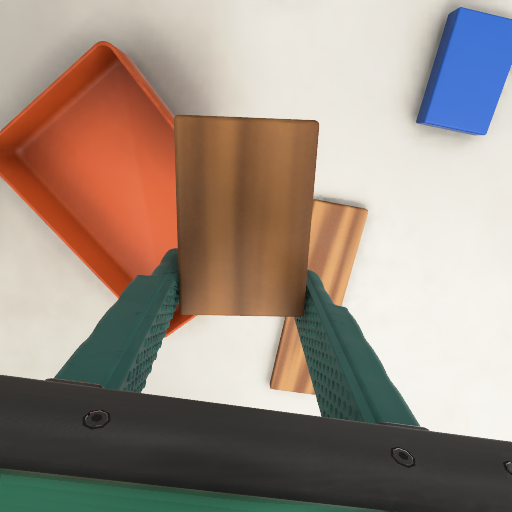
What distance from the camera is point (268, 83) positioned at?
0.322m

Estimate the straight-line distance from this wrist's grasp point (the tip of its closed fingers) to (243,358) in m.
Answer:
0.227

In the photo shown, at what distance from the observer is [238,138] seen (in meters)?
0.149

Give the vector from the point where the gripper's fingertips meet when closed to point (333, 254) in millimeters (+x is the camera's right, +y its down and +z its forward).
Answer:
(86, -15, 156)

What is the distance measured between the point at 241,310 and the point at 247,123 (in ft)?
0.275

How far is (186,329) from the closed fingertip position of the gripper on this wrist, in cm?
21.2

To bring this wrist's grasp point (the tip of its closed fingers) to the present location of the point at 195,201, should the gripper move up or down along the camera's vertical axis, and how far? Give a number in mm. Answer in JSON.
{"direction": "up", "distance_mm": 37}

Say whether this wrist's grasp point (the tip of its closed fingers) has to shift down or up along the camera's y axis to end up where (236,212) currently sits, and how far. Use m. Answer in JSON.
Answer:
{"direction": "up", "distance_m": 0.032}

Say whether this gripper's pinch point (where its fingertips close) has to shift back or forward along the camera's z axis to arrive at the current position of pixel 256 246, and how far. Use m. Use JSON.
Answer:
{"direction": "back", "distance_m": 0.044}

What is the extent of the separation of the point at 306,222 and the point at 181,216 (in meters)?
0.055

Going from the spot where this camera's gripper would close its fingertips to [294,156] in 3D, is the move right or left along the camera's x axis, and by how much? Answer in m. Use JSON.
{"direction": "right", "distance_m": 0.025}

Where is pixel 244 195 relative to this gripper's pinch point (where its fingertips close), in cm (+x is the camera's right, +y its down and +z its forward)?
(0.4, -3.9, -5.1)

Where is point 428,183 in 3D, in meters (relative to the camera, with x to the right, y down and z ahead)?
(0.169, -0.071, 0.354)

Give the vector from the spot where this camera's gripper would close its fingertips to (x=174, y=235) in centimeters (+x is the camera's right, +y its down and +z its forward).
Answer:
(-7.2, -3.4, 15.2)

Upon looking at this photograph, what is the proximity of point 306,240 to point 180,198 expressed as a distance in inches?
2.30

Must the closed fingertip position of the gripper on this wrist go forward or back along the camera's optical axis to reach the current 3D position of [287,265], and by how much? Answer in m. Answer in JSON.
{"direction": "back", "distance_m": 0.041}

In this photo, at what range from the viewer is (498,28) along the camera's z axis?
0.298 metres

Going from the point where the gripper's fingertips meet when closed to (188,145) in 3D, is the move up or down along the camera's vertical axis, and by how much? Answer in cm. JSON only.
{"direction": "up", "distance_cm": 5.9}

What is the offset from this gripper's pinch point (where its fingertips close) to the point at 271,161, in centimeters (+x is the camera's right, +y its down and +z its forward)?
(1.5, -5.3, -5.5)

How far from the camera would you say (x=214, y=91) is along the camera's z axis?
0.323 meters
